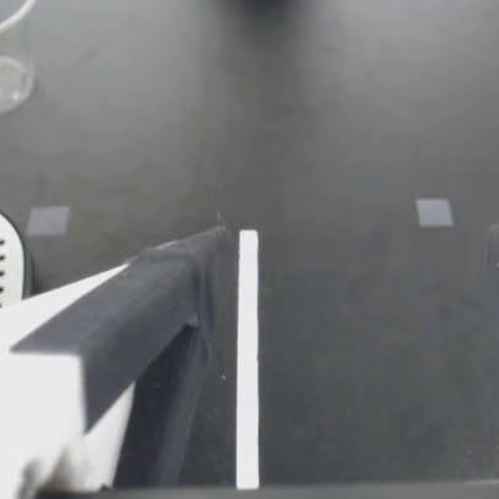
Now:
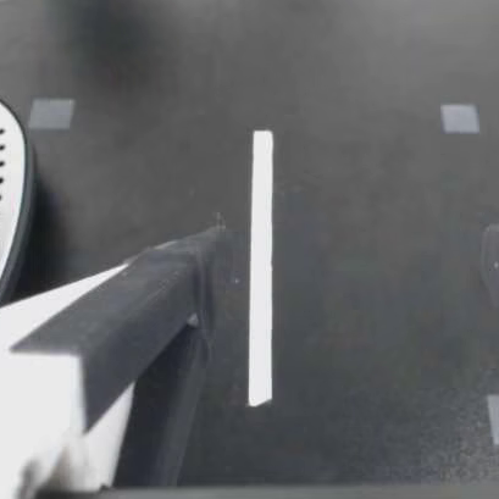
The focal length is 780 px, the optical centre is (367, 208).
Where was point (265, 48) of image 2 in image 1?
[248, 151]
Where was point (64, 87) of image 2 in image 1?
[58, 195]
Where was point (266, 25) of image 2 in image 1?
[249, 129]
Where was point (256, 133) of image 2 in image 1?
[243, 232]
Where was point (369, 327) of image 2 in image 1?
[350, 418]
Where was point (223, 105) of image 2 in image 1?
[210, 207]
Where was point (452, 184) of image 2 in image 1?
[426, 276]
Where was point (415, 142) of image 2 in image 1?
[391, 236]
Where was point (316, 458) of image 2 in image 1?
out of view
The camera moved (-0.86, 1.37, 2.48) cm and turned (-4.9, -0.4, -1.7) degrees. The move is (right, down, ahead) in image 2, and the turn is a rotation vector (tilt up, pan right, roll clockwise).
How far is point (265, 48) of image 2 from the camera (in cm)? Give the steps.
In image 1: (248, 151)
Lens distortion: small
With the camera's turn undone = (248, 151) rotated by (4.9, 0.4, 1.7) degrees = (255, 80)
Disparity in y = 80 - 48 = 32 px
Pixels from centre = 80 - 208 = -128 px
Depth = (focal length * move down - pixels from centre * move ahead) / disparity = (780 * 1.37 - (-128) * 2.48) / 32 = (1068.6 - (-317.44)) / 32 = 1386.04 / 32 = 43.3 cm
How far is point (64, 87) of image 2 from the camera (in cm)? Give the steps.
In image 1: (58, 195)
Lens distortion: small
With the camera's turn undone = (58, 195) rotated by (4.9, 0.4, 1.7) degrees = (64, 119)
Disparity in y = 119 - 87 = 32 px
Pixels from centre = 119 - 208 = -89 px
Depth = (focal length * move down - pixels from centre * move ahead) / disparity = (780 * 1.37 - (-89) * 2.48) / 32 = (1068.6 - (-220.72)) / 32 = 1289.32 / 32 = 40.3 cm
